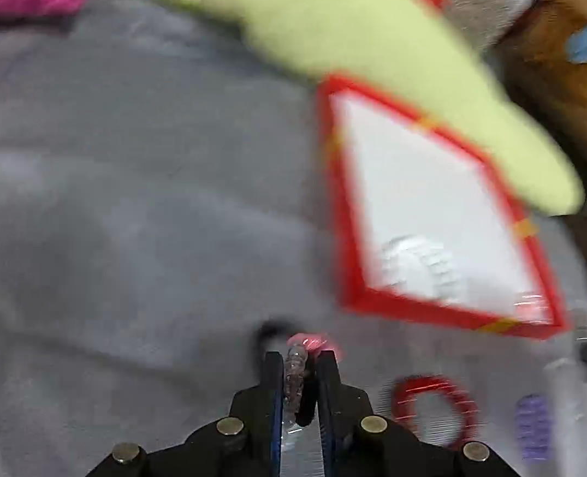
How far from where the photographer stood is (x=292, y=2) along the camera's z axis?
0.270 m

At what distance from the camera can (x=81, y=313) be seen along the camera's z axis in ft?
0.410

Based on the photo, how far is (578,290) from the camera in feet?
1.421

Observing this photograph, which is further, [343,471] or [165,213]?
[165,213]

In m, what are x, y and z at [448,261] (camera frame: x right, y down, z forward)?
(0.129, 0.017, 0.258)

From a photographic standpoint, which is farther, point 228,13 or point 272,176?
point 228,13

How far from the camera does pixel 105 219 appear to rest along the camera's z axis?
0.517ft

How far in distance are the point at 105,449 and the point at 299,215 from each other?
0.176 meters

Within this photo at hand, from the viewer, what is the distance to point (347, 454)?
0.065 m

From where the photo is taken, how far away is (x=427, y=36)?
1.057 ft

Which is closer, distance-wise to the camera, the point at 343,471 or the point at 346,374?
the point at 343,471

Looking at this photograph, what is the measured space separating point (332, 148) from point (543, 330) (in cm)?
26.5

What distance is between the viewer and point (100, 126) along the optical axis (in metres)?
0.196

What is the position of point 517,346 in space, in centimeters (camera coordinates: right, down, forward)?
(20.6, 9.3, 24.4)

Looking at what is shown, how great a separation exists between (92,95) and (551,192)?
25.88 inches

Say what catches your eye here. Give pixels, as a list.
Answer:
- clear-and-pink beaded bracelet (297, 370)

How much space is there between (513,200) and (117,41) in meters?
0.508

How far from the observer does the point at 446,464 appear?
57 millimetres
